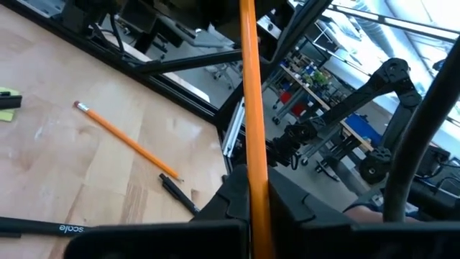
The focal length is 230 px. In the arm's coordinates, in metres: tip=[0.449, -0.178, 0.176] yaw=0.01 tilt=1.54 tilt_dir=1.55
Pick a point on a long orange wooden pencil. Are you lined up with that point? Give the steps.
Long orange wooden pencil: at (247, 85)
Going straight down, the gripper lands: below the image
Error right in the image ≈ -0.027 m
Error up in the image ≈ 0.009 m
Image right, in the arm's axes = (cos(yaw), sin(yaw)) = (cos(0.01), sin(0.01)) = (1.000, 0.010)
Image up, in the arm's axes = (-sin(yaw), cos(yaw)) = (-0.010, 1.000)
Move = error right × image right + error up × image up = -0.027 × (1.000, 0.010) + 0.009 × (-0.010, 1.000) = (-0.027, 0.009) m
Target = tip + move = (0.449, -0.178) + (-0.027, 0.009) = (0.422, -0.169) m
Distance to move = √((-0.027)² + 0.009²) = 0.028 m
Lined up (within 0.02 m)? 0.028 ≥ 0.02, so no
